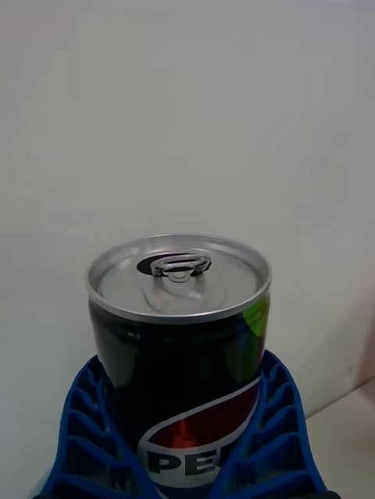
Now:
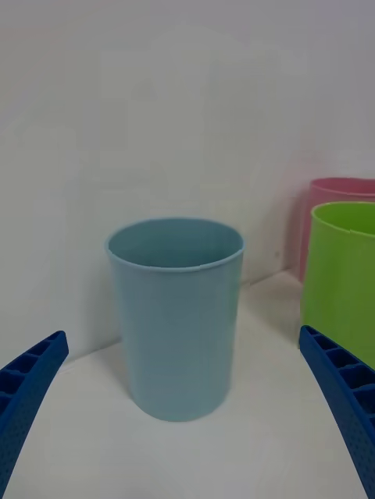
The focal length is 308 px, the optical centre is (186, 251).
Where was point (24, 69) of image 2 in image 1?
out of view
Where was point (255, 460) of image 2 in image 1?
out of view
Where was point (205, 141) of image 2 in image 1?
[257, 234]
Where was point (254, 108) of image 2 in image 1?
[348, 171]
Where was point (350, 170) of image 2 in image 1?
out of view
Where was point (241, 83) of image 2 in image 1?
[333, 129]
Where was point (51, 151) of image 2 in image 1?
out of view
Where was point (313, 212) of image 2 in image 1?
out of view
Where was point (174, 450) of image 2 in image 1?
out of view
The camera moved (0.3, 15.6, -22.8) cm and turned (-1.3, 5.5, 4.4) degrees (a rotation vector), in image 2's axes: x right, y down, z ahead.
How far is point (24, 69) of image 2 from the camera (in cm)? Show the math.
Match in image 1: out of view, so can't triangulate
Depth ≈ 34.2 cm
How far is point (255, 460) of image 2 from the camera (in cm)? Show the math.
Match in image 1: out of view, so can't triangulate
Depth ≈ 33.8 cm
